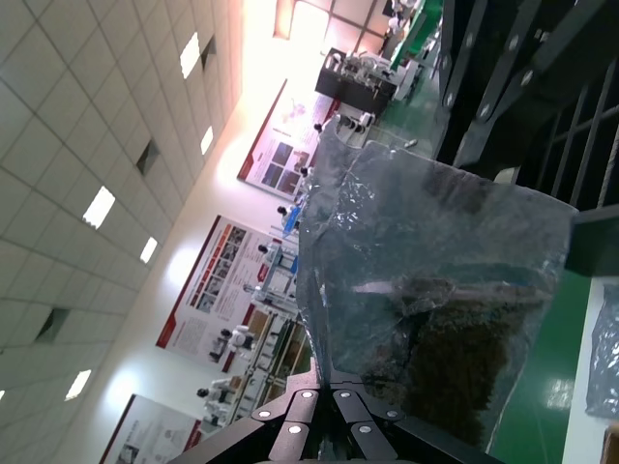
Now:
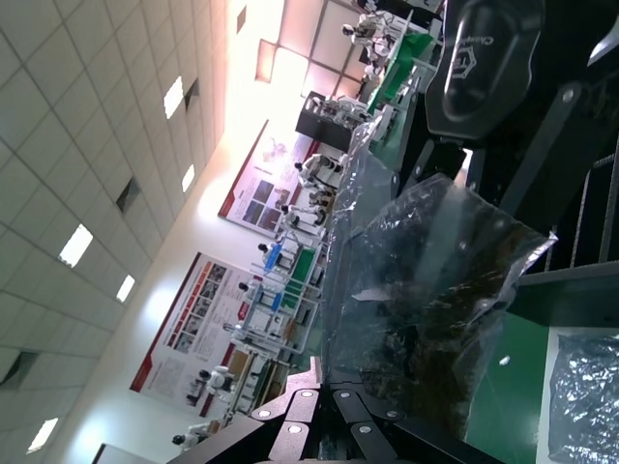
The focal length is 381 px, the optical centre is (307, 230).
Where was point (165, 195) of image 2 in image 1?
[185, 158]
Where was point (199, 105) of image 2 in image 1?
[216, 64]
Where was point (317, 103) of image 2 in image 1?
[338, 61]
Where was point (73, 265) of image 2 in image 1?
[97, 226]
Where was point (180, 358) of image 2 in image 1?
[202, 317]
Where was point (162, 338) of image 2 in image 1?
[184, 298]
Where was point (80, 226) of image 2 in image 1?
[103, 188]
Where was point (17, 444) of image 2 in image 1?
[55, 392]
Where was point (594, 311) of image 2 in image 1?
out of view
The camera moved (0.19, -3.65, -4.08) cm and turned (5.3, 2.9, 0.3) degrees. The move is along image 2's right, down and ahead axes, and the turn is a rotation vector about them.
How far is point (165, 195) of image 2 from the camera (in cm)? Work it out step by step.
Same point in image 1: (185, 158)
Lens distortion: small
Corrected for the turn = (185, 158) rotated by (-5.3, -2.9, -0.3) degrees = (165, 194)
Parallax in y = 194 − 195 = -1 px, too small to triangulate
Estimated depth ≈ 755.7 cm
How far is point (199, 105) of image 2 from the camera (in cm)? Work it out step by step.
Same point in image 1: (216, 64)
Lens distortion: small
Corrected for the turn = (216, 64) rotated by (-5.3, -2.9, -0.3) degrees = (198, 103)
Parallax in y = 103 − 105 = -2 px, too small to triangulate
Estimated depth ≈ 746.4 cm
